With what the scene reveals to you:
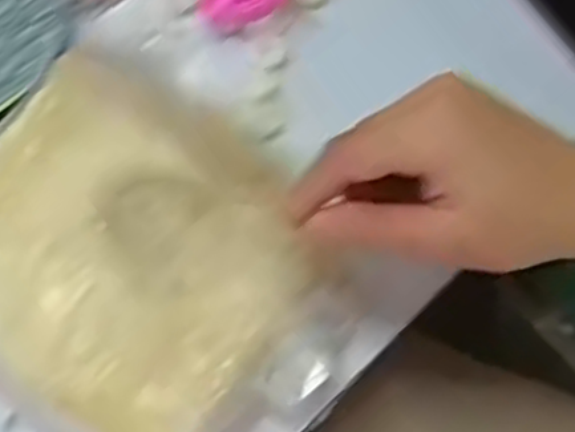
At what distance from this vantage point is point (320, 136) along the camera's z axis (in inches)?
21.94

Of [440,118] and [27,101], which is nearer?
[440,118]

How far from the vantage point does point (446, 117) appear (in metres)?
0.391

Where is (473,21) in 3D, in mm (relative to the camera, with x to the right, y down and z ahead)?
(103, -108, 547)

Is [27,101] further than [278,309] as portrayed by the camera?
Yes

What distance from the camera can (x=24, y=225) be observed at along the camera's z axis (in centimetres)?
45.7

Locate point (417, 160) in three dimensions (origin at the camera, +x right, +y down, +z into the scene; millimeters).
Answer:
(52, -22, 390)

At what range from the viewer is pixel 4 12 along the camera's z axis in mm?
522

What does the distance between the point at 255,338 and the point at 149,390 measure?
0.178 ft

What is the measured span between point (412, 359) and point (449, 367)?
0.079 ft

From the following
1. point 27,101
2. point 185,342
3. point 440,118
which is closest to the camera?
point 440,118

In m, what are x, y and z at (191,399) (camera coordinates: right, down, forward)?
(-0.044, 0.084, 0.439)

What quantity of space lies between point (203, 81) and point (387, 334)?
167mm

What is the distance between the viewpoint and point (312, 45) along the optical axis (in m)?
0.553

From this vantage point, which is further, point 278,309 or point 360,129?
point 278,309

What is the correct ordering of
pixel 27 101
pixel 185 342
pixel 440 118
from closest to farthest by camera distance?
pixel 440 118
pixel 185 342
pixel 27 101

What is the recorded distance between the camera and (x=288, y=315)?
0.452m

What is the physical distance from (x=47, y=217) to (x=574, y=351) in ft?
2.271

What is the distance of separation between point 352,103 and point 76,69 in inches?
6.13

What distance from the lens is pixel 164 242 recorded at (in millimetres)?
462

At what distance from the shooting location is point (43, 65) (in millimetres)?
518

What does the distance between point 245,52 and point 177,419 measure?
21.0 centimetres

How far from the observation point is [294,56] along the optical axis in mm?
553
